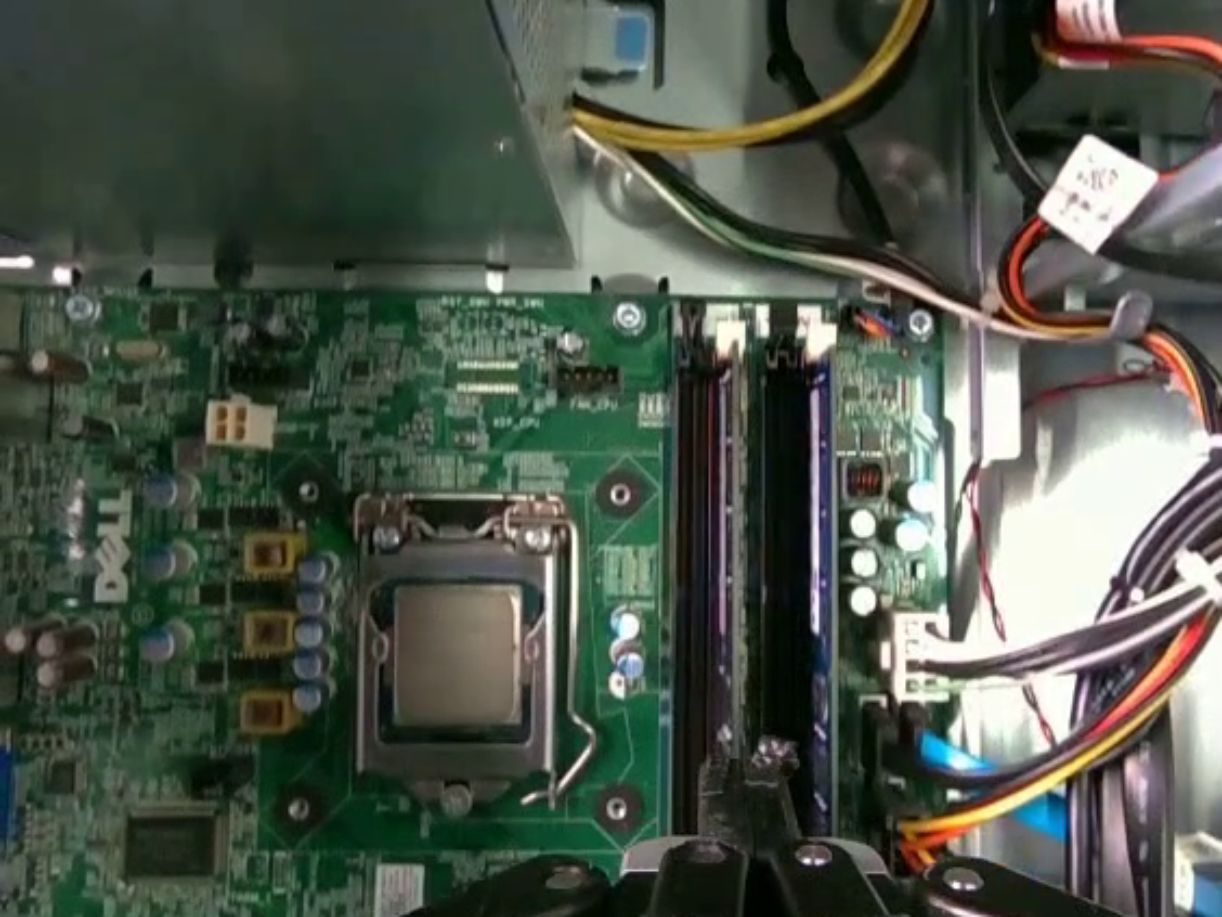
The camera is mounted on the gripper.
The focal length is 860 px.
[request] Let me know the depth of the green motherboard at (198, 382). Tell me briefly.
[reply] About 8.2 inches from the camera.
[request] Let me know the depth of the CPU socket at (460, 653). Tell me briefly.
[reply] About 7.9 inches from the camera.
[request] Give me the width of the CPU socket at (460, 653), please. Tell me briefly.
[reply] The CPU socket at (460, 653): about 1.9 inches.
